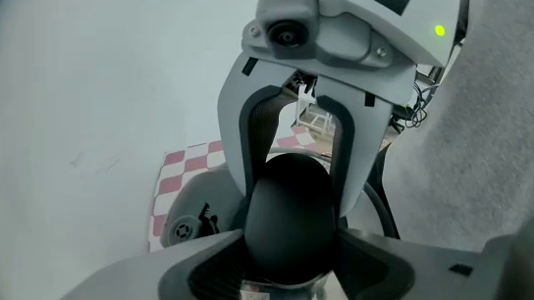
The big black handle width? 5.5 cm.
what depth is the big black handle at 8.6 cm.
